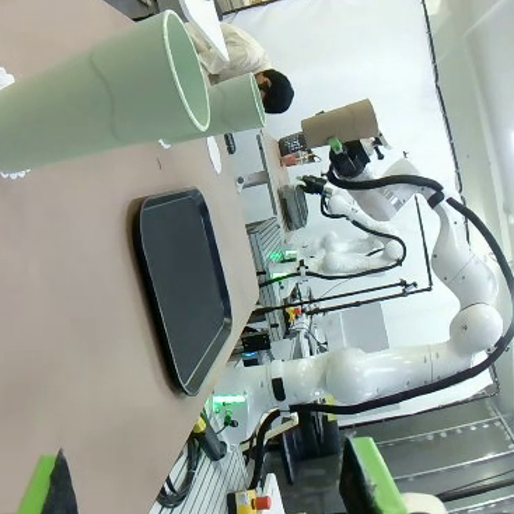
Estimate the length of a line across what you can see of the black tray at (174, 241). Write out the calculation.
Real span ≈ 27.7 cm
Opposite edges: (163, 195), (206, 375)
Span in the image = √((206 - 163)² + (375 - 195)²) = 185 px
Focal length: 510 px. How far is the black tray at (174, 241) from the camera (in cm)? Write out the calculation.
Distance = focal length × real span / span in the image = 510 × 27.7 / 185 = 76.4 cm
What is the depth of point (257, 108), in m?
0.70
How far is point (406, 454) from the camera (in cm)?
402.8
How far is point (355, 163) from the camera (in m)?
1.11
